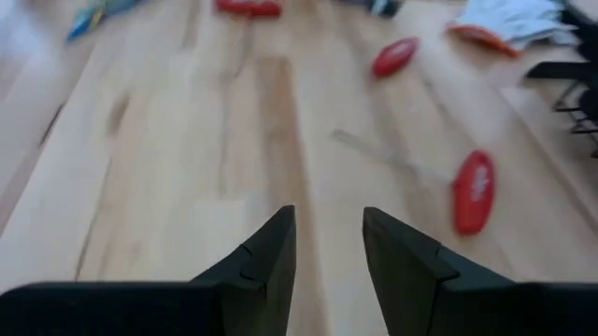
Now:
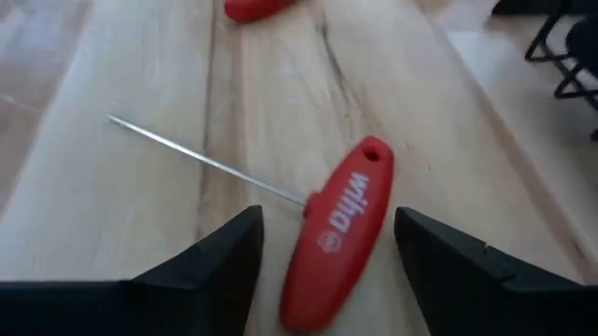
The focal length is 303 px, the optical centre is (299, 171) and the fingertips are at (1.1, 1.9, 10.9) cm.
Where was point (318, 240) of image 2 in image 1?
[468, 196]
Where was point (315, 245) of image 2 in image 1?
[467, 199]
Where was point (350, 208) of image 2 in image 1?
[481, 182]
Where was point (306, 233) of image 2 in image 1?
[460, 195]
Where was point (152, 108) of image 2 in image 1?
[351, 128]
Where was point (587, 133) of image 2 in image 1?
[588, 153]
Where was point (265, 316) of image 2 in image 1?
[443, 229]
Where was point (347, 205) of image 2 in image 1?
[477, 181]
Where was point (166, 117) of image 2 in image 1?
[360, 131]
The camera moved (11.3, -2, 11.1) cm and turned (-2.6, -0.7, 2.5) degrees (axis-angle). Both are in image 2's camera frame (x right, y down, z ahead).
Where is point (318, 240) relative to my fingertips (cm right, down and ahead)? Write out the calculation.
Match in image 1: (468, 196)
Lens distortion: small
Corrected for the turn = (468, 196) rotated by (2.6, 0.7, -2.5) degrees = (473, 175)
Disparity in x = 473 − 318 = 155 px
Pixels from centre = 473 − 299 = 174 px
Depth = (focal length × move right − pixels from centre × move ahead) ÷ disparity = (303 × 11.3 − 174 × 11.1) ÷ 155 = (3423.9 − 1931.4) ÷ 155 = 1492.5 ÷ 155 = 9.6 cm
Right of the camera = (x − centre x) × depth ÷ focal length = (318 − 299) × 9.6 ÷ 303 = 0.6 cm
Down from the camera = (y − centre y) × depth ÷ focal length = (240 − 171) × 9.6 ÷ 303 = 2.2 cm
Offset = (right, down, depth) − fingertips = (0.6, 2.2, 9.6) − (1.1, 1.9, 10.9) = (-0.5, 0.3, -1.3) cm
Between the fingers? yes
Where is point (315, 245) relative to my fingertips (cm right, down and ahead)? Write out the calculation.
Match in image 1: (467, 199)
Lens distortion: small
Corrected for the turn = (467, 199) rotated by (2.6, 0.7, -2.5) degrees = (472, 178)
Disparity in x = 472 − 315 = 157 px
Pixels from centre = 472 − 299 = 173 px
Depth = (focal length × move right − pixels from centre × move ahead) ÷ disparity = (303 × 11.3 − 173 × 11.1) ÷ 157 = (3423.9 − 1920.3) ÷ 157 = 1503.6 ÷ 157 = 9.6 cm
Right of the camera = (x − centre x) × depth ÷ focal length = (315 − 299) × 9.6 ÷ 303 = 0.5 cm
Down from the camera = (y − centre y) × depth ÷ focal length = (245 − 171) × 9.6 ÷ 303 = 2.3 cm
Offset = (right, down, depth) − fingertips = (0.5, 2.3, 9.6) − (1.1, 1.9, 10.9) = (-0.6, 0.4, -1.3) cm
Between the fingers? yes
